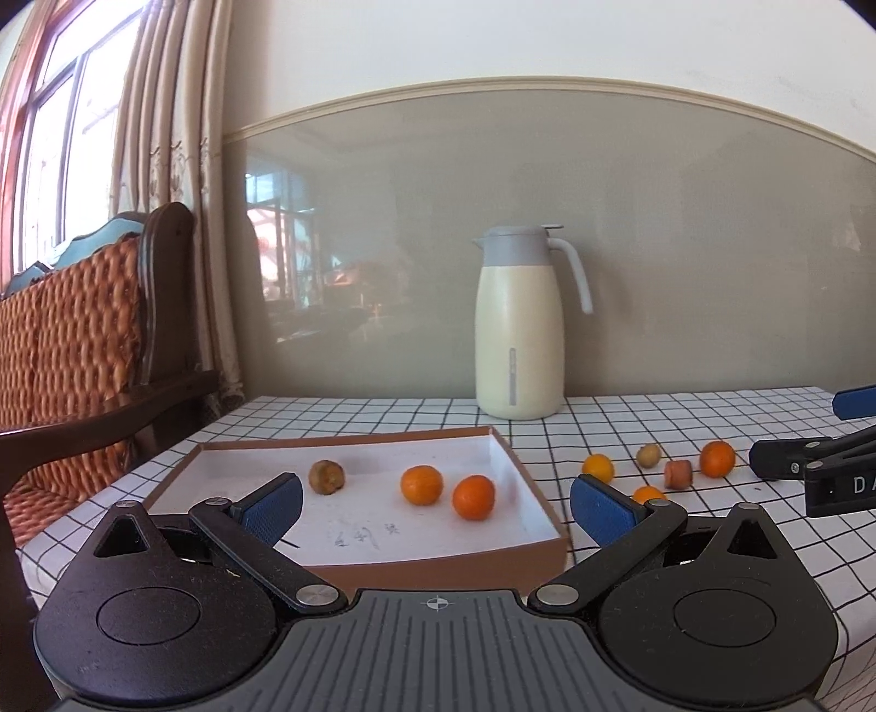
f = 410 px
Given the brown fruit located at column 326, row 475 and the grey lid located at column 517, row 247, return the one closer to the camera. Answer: Should be the brown fruit.
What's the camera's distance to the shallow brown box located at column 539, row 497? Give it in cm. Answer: I'd estimate 30.0 centimetres.
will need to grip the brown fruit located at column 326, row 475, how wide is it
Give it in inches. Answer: Roughly 1.5 inches.
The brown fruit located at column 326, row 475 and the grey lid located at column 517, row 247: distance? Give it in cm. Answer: Estimated: 37.9 centimetres.
